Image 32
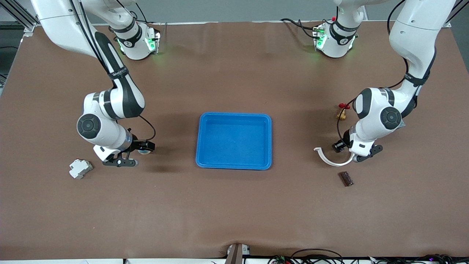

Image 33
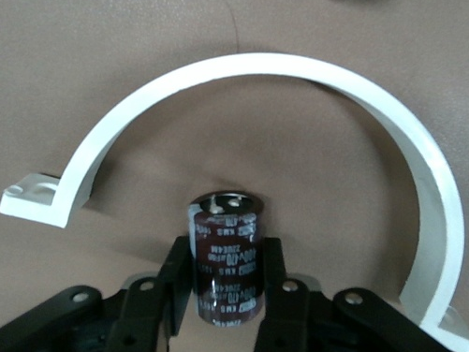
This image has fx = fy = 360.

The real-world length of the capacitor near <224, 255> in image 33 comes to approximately 52 mm.
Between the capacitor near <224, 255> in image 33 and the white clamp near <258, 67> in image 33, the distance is 71 mm.
